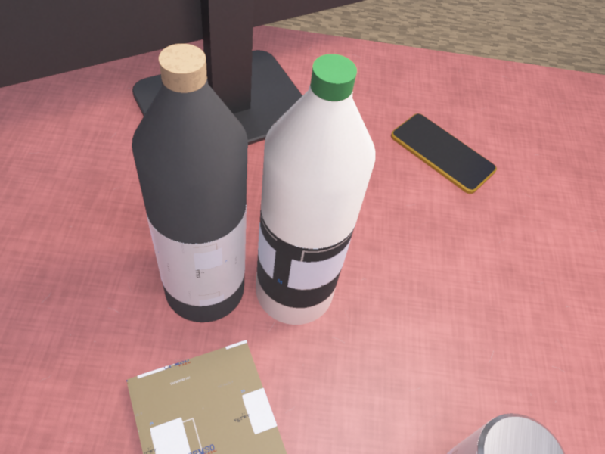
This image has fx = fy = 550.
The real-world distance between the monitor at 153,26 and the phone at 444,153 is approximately 409 mm.
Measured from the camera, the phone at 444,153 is 755 mm away.
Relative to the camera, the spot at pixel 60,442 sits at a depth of 506 mm.
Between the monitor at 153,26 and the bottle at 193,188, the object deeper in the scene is the monitor.
